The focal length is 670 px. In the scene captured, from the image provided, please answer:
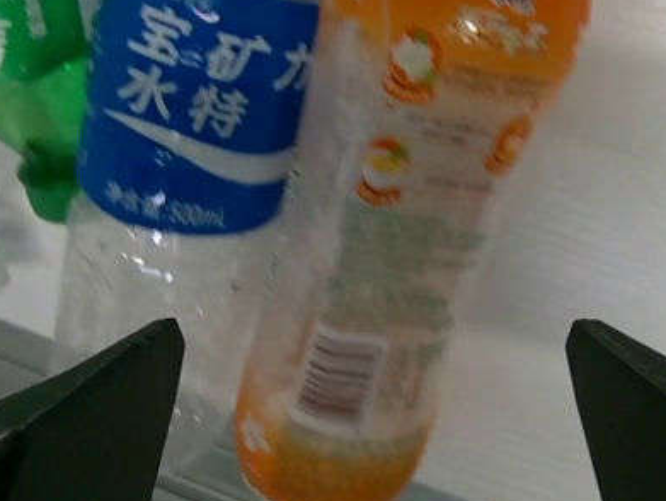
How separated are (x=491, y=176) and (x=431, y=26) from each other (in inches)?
1.53

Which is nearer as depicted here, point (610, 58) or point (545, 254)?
point (610, 58)

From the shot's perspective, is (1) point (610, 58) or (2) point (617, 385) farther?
(1) point (610, 58)

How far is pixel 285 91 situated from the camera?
0.563ft

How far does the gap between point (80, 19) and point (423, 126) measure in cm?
11.1

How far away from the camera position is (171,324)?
14.8 cm

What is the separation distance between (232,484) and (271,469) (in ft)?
0.443

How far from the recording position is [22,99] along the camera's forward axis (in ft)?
0.667

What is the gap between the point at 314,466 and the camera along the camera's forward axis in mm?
193

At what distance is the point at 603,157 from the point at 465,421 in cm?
11.0

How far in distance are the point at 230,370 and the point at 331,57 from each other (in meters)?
0.112

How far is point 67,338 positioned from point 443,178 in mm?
144

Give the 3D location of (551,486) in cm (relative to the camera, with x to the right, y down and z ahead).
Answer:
(8.1, 8.7, 24.4)

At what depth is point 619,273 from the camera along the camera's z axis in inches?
8.03

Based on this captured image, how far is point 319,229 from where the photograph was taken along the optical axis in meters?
0.169

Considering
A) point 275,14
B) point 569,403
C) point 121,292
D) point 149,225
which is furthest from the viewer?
point 569,403

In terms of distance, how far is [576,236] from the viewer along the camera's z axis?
204 millimetres

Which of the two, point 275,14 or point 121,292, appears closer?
point 275,14

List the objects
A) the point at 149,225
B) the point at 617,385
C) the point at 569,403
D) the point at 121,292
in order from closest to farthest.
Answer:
the point at 617,385 → the point at 149,225 → the point at 121,292 → the point at 569,403

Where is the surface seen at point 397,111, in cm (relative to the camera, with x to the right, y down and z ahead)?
(1.4, -3.0, 14.5)

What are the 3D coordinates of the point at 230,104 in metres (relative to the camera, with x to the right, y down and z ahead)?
(-0.025, -0.036, 0.166)

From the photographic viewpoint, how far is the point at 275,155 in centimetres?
18.0

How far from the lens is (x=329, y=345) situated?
17.6 cm
